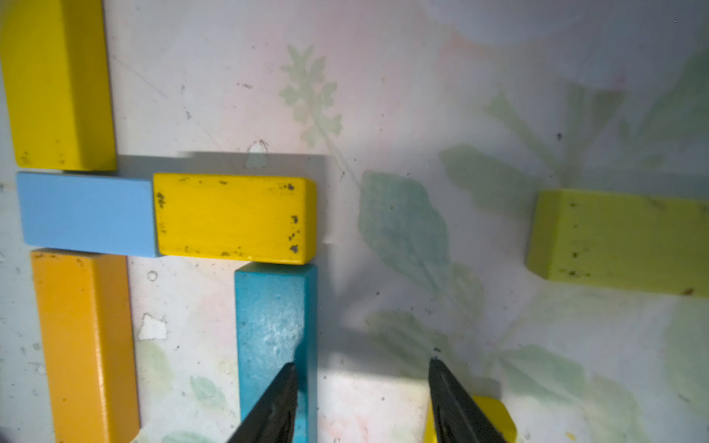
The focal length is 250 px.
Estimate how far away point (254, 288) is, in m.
0.095
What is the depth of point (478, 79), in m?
0.090
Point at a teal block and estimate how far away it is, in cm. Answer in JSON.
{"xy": [277, 289], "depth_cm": 9.4}
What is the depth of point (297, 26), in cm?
9.4
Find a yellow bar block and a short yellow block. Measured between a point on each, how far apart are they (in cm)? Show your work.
Yellow bar block: at (606, 239), depth: about 8.0 cm
Short yellow block: at (491, 407), depth: about 10.0 cm
Difference in the image plane: about 6.9 cm
Depth difference = 10.0 - 8.0 = 2.0 cm
Distance = sqrt(difference in the image plane^2 + depth difference^2) = sqrt(6.9^2 + 2.0^2) = 7.2 cm
